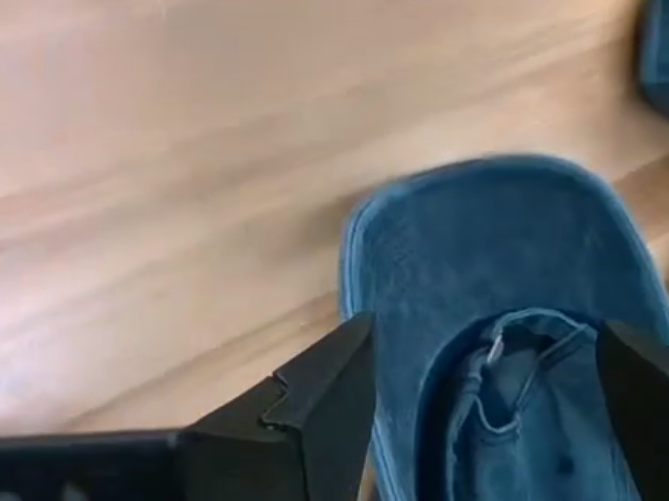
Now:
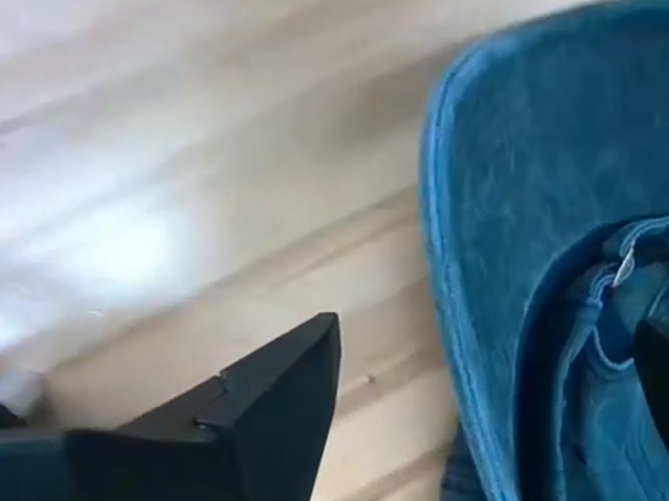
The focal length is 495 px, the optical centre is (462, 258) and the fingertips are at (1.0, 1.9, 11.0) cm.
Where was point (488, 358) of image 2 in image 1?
[394, 427]
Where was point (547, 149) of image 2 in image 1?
[435, 263]
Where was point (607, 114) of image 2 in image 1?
[473, 239]
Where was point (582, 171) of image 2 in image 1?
[462, 278]
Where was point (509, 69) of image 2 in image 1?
[402, 207]
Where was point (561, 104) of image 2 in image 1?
[439, 232]
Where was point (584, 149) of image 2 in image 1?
[462, 262]
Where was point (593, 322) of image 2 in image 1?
[475, 393]
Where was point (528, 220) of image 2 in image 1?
[420, 314]
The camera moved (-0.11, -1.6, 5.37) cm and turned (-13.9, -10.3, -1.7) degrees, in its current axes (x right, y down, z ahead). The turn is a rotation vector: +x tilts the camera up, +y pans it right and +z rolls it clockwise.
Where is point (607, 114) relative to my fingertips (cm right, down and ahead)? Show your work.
Match in image 1: (473, 239)
Lens distortion: small
Corrected for the turn = (473, 239) rotated by (13.9, 10.3, 1.7) degrees = (569, 115)
Shift in x = 569 - 607 = -38 px
Pixels from centre = 569 - 462 = 107 px
Depth = (focal length × move right - pixels from centre × move ahead) / shift = (495 × (-0.11) - 107 × 5.37) / (-38) = (-54.45 - 574.59) / (-38) = -629.04 / (-38) = 16.6 cm
Right of the camera = (x - centre x) × depth / focal length = (607 - 462) × 16.6 / 495 = 4.9 cm
Down from the camera = (y - centre y) × depth / focal length = (114 - 258) × 16.6 / 495 = -4.8 cm
Offset = (right, down, depth) - fingertips = (4.9, -4.8, 16.6) - (1.0, 1.9, 11.0) = (3.9, -6.7, 5.6) cm
Between the fingers? no
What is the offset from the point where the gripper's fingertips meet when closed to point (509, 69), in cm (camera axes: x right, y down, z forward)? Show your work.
Match in image 1: (402, 207)
Lens distortion: small
Corrected for the turn = (402, 207) rotated by (13.9, 10.3, 1.7) degrees = (494, 80)
Shift in x = 494 - 509 = -15 px
Pixels from centre = 494 - 462 = 32 px
Depth = (focal length × move right - pixels from centre × move ahead) / shift = (495 × (-0.11) - 32 × 5.37) / (-15) = (-54.45 - 171.84) / (-15) = -226.29 / (-15) = 15.1 cm
Right of the camera = (x - centre x) × depth / focal length = (509 - 462) × 15.1 / 495 = 1.4 cm
Down from the camera = (y - centre y) × depth / focal length = (69 - 258) × 15.1 / 495 = -5.8 cm
Offset = (right, down, depth) - fingertips = (1.4, -5.8, 15.1) - (1.0, 1.9, 11.0) = (0.4, -7.7, 4.1) cm
Between the fingers? no
